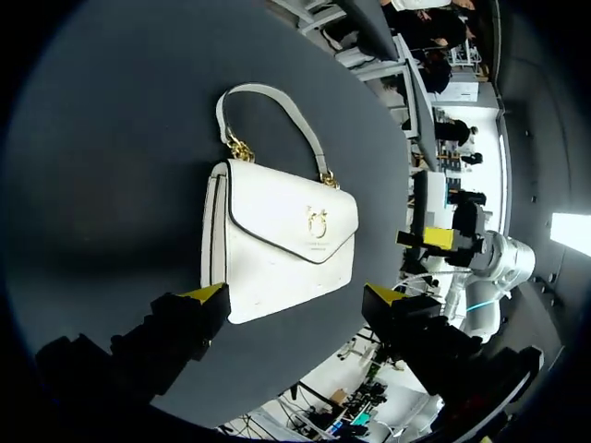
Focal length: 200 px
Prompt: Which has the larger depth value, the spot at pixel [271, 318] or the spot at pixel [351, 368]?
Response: The spot at pixel [351, 368].

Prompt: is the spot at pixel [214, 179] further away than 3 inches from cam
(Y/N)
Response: Y.

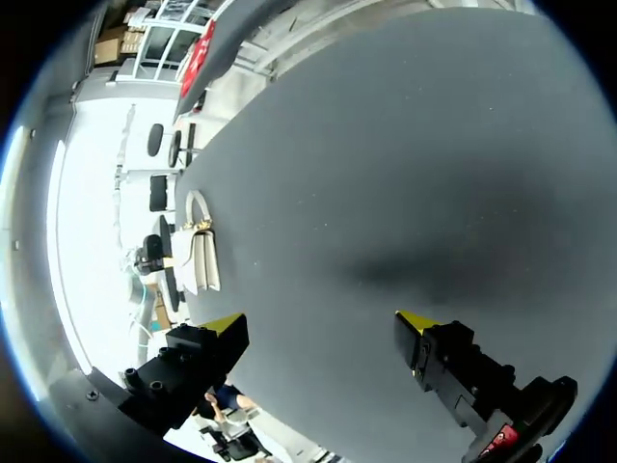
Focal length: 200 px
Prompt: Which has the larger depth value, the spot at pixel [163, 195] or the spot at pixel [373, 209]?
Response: The spot at pixel [163, 195].

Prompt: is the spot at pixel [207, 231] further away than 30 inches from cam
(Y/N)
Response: N.

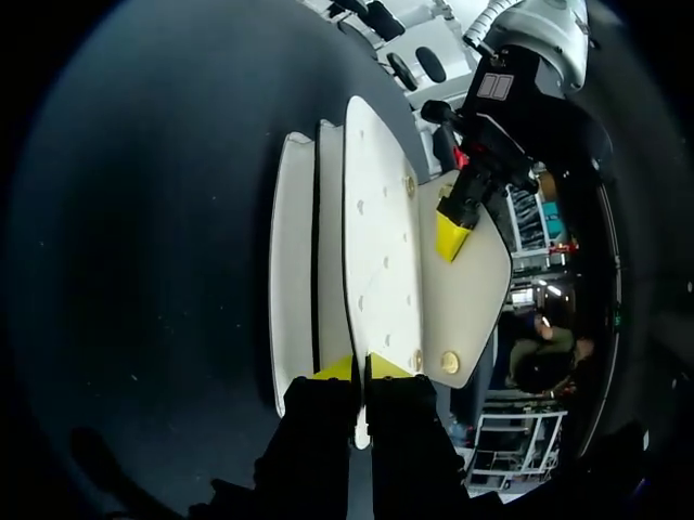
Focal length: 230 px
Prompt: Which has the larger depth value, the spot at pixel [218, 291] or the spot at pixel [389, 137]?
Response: The spot at pixel [389, 137].

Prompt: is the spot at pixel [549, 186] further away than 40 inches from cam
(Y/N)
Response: Y.

